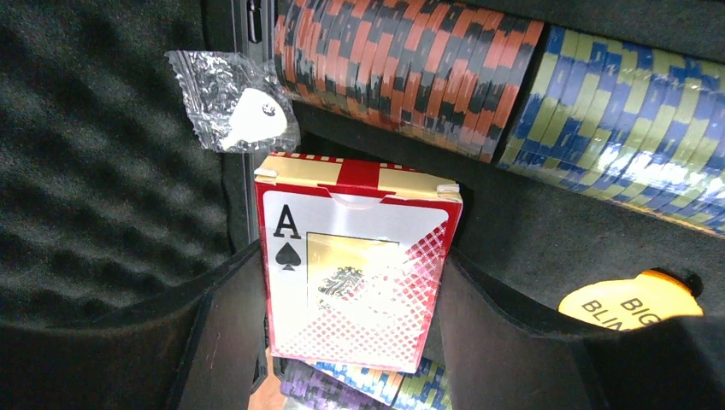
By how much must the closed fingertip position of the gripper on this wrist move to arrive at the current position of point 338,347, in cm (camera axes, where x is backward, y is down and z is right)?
(-0.7, 4.2, -0.7)

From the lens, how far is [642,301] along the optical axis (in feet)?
0.47

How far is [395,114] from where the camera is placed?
102 millimetres

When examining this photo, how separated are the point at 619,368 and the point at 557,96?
6.1 centimetres

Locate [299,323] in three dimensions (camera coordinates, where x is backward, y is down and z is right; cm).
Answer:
(-14.9, 4.8, -2.8)

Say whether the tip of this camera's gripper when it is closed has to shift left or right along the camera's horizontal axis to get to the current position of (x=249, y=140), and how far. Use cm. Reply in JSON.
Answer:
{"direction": "left", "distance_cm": 3.8}

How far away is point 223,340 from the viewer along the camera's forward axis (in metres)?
0.09

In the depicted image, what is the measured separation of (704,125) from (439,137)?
0.188ft

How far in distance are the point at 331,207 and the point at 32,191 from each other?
102 mm

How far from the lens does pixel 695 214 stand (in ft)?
0.29

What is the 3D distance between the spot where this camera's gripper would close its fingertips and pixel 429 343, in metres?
0.07

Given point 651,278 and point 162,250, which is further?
point 162,250

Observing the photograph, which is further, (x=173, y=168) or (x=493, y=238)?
(x=173, y=168)

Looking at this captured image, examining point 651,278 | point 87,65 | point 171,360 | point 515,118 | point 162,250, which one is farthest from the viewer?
point 162,250

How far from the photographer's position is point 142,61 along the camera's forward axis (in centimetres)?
12.2

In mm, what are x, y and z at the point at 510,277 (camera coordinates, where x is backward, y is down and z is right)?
(-137, 27, 52)

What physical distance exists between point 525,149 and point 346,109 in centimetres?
5.1

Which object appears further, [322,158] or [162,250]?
[162,250]

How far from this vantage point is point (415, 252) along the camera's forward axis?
0.13m

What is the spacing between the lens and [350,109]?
109mm

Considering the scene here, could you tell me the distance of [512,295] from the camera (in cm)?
9.1

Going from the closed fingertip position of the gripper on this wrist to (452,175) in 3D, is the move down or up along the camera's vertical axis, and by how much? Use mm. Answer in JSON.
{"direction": "up", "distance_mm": 28}

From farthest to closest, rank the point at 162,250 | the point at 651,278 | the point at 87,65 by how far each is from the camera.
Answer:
the point at 162,250 > the point at 651,278 > the point at 87,65

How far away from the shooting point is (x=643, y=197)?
8.9 centimetres

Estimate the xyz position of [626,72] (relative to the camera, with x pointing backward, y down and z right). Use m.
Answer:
(-0.081, -0.029, 0.057)

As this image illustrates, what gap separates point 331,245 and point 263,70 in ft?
0.20

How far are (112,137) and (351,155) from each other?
8.5cm
